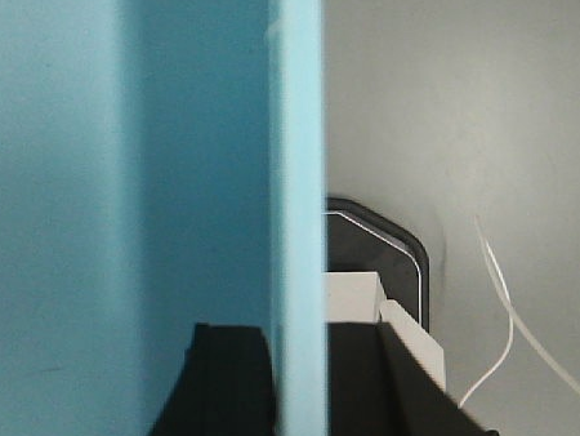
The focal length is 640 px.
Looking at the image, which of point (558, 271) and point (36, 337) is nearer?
point (36, 337)

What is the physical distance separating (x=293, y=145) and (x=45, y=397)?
158mm

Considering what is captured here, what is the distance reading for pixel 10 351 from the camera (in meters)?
0.210

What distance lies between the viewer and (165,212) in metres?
0.216

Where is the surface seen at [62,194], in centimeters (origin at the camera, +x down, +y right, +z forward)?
(-0.8, -7.4, 21.0)

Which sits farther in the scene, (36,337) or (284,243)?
(36,337)

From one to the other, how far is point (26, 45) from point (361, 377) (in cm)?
15.7

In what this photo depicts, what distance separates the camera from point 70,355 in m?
0.213

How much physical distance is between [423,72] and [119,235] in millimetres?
857

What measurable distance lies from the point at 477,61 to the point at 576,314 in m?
0.423

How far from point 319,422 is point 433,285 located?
3.098 feet

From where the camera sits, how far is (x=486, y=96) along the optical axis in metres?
0.994

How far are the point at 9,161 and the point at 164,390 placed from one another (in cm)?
9.1

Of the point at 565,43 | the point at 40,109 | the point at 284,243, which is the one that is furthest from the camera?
the point at 565,43

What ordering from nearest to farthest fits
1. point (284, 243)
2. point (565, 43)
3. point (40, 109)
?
point (284, 243) → point (40, 109) → point (565, 43)

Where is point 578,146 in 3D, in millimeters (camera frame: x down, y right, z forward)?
(-110, 440, 973)

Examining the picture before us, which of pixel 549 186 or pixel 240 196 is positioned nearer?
pixel 240 196

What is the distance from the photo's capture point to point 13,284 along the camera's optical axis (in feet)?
0.687

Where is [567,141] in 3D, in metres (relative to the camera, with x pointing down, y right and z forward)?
(-0.118, 0.426, 0.976)

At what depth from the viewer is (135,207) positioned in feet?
0.706

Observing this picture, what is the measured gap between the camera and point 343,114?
107.1 cm

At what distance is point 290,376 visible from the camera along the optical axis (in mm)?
88

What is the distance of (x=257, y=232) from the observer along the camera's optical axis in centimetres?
21.9
